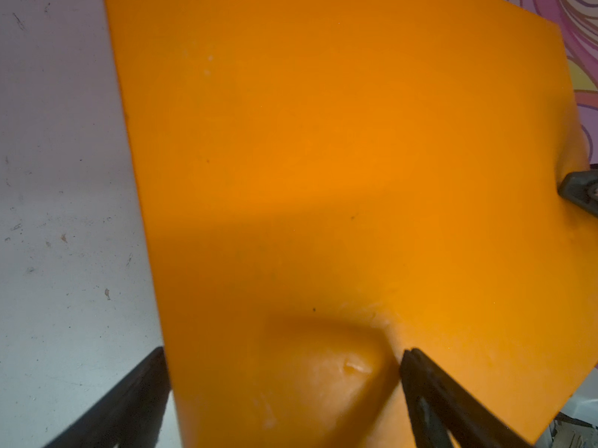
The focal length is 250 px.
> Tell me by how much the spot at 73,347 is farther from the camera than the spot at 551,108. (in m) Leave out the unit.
0.034
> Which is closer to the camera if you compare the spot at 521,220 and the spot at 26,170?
spot at 521,220
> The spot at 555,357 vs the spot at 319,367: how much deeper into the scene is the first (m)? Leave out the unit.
0.069
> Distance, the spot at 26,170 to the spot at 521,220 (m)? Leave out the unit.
0.390
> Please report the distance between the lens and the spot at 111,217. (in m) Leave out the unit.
0.246
